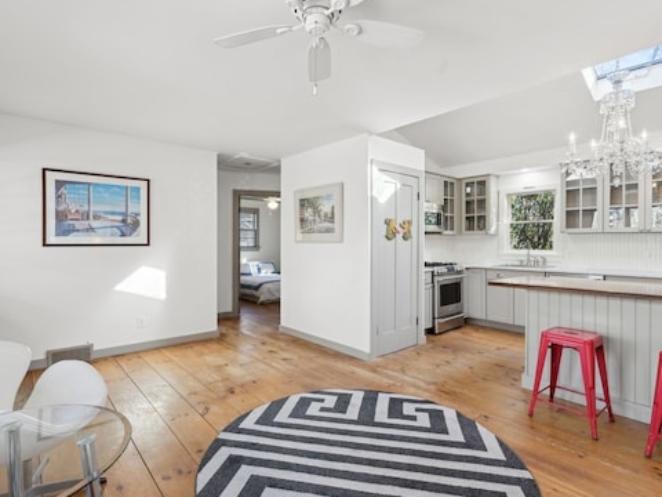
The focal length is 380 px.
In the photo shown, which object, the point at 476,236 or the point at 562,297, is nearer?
the point at 562,297

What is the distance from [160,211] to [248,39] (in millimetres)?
3100

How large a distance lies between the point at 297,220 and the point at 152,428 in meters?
2.97

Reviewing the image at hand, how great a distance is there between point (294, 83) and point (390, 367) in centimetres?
275

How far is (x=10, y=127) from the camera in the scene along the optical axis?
3.40 m

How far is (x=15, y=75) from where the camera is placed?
260 cm

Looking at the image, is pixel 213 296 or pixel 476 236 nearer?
pixel 213 296

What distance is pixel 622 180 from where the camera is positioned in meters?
4.60

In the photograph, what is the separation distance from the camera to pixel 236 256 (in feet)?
20.1

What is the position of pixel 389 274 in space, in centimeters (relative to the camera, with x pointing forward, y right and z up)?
(425, 65, -28)

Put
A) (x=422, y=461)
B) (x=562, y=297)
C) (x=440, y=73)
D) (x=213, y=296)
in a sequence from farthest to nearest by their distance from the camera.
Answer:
(x=213, y=296) > (x=562, y=297) > (x=440, y=73) > (x=422, y=461)

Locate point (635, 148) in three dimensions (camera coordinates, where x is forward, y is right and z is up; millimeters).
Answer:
(3273, 2563, 848)

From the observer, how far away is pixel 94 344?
3.90 m

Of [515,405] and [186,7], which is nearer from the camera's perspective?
[186,7]

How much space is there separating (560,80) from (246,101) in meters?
3.38

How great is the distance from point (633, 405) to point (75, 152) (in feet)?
17.3

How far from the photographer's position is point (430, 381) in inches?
134

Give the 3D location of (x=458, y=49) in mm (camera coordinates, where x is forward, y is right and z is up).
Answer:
(2299, 768, 1208)

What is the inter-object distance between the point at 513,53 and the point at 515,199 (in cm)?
406

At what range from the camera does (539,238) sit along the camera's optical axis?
18.7ft

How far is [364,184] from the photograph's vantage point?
13.4 ft

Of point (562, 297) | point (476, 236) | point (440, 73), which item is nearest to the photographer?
point (440, 73)

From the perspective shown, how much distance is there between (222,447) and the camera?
228 centimetres
